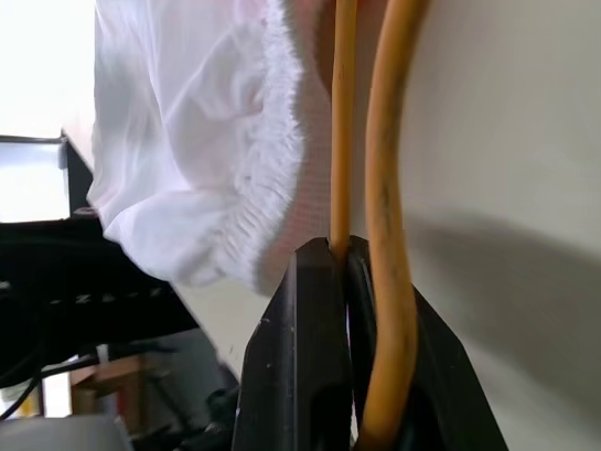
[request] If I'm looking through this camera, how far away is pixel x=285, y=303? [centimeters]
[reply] 7.0 cm
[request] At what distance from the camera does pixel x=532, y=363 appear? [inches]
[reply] 3.7 in
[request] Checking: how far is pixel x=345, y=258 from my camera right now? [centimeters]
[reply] 8.2 cm
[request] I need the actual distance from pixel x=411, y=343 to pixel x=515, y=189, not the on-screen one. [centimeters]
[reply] 4.9 cm
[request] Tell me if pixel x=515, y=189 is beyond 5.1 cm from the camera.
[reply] yes
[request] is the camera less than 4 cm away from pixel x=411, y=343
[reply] no
